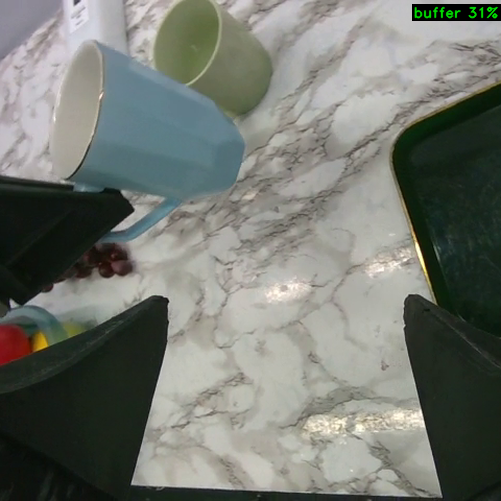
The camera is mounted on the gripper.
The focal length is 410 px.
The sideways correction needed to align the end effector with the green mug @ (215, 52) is 6.6 cm left.
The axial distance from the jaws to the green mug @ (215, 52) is 28.1 cm.
